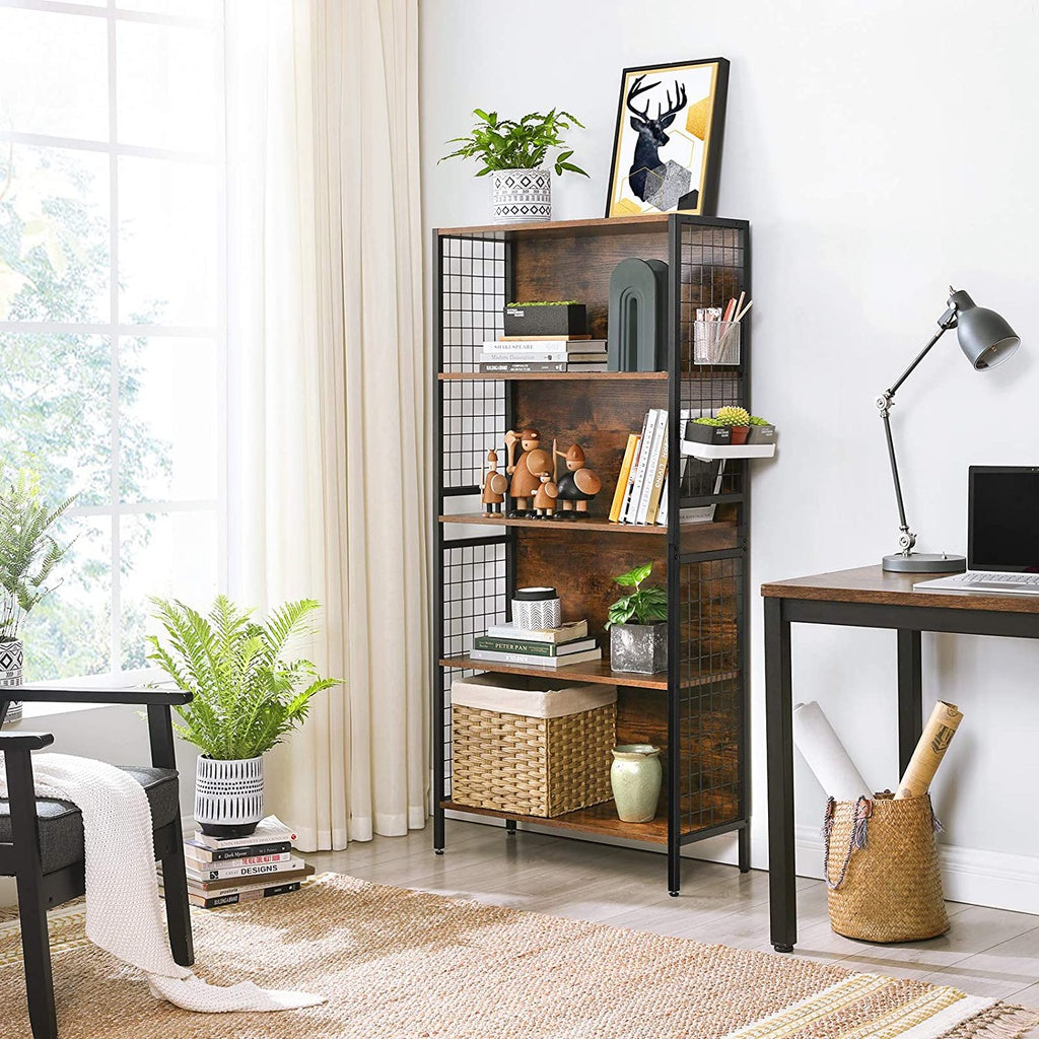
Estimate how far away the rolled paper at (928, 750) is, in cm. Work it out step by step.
Edges: (952, 703), (908, 798)
Physical size ≈ 23.4 cm
Size in the image = sqrt((952 - 908)^2 + (798 - 703)^2) = 105 px
Focal length ≈ 1530 px
Distance = focal length * physical size / size in the image = 1530 * 23.4 / 105 = 341.0 cm
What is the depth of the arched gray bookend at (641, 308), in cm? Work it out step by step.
Edges: (638, 258), (637, 372)
Physical size ≈ 28.8 cm
Size in the image = sqrt((638 - 637)^2 + (372 - 258)^2) = 114 px
Distance = focal length * physical size / size in the image = 1530 * 28.8 / 114 = 386.5 cm
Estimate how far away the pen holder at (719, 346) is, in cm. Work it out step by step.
Edges: (693, 344), (740, 344)
Physical size ≈ 11.9 cm
Size in the image = 740 - 693 = 47 px
Distance = focal length * physical size / size in the image = 1530 * 11.9 / 47 = 387.4 cm
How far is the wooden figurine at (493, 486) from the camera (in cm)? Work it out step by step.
Edges: (495, 450), (487, 514)
Physical size ≈ 17.8 cm
Size in the image = sqrt((495 - 487)^2 + (514 - 450)^2) = 64 px
Distance = focal length * physical size / size in the image = 1530 * 17.8 / 64 = 425.5 cm
